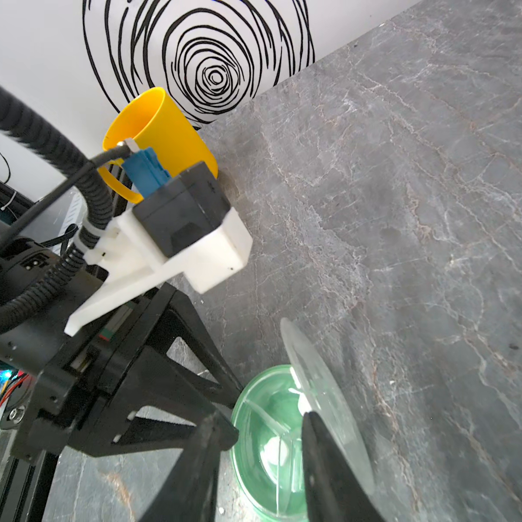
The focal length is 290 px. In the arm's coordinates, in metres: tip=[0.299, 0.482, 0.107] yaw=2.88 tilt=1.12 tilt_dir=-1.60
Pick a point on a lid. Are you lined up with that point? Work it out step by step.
Lid: at (352, 448)
Spot straight below the gripper: (331, 447)
Error right in the picture ≈ 0.013 m
Error up in the picture ≈ -0.002 m
Picture right, in the arm's axes = (cos(yaw), sin(yaw)) = (cos(2.88), sin(2.88)) = (-0.966, 0.259)
Picture up, in the arm's axes = (-sin(yaw), cos(yaw)) = (-0.259, -0.966)
Move = error right × picture right + error up × picture up = 0.013 × (-0.966, 0.259) + (-0.002) × (-0.259, -0.966) = (-0.012, 0.005) m
New position = tip + move = (0.299, 0.482) + (-0.012, 0.005) = (0.287, 0.487) m
Distance to move = √((-0.012)² + 0.005²) = 0.013 m
Lined up (within 0.02 m)? 0.013 < 0.02, so yes
